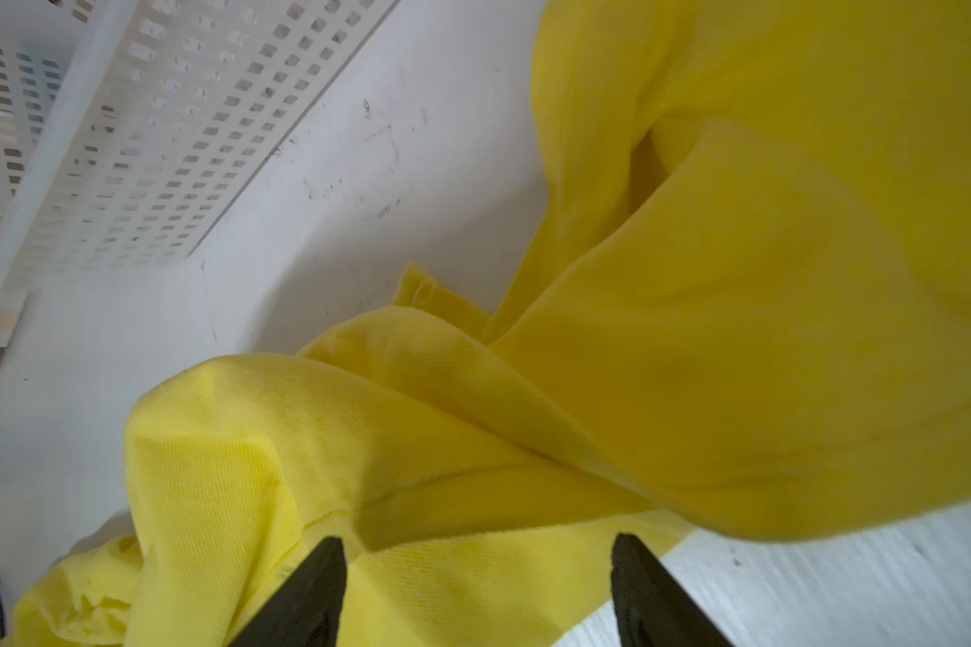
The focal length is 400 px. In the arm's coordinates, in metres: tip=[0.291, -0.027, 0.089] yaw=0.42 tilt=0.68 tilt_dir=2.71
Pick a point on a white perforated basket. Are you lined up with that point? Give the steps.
White perforated basket: at (179, 74)
Where the gripper would land, going straight down: (562, 475)
Offset right in the image: about -0.148 m
Offset up in the image: about 0.157 m
Image right, in the arm's axes = (cos(yaw), sin(yaw)) = (cos(0.42), sin(0.42)) = (0.913, 0.408)
Image up, in the arm's axes = (-sin(yaw), cos(yaw)) = (-0.408, 0.913)
Move = offset right * image right + offset up * image up = -0.148 * (0.913, 0.408) + 0.157 * (-0.408, 0.913) = (-0.199, 0.083) m
Goal = tip + move = (0.291, -0.027) + (-0.199, 0.083) = (0.092, 0.056) m
Distance to move = sqrt((-0.199)^2 + 0.083^2) = 0.216 m
Lined up (within 0.02 m)? 0.216 >= 0.02, so no
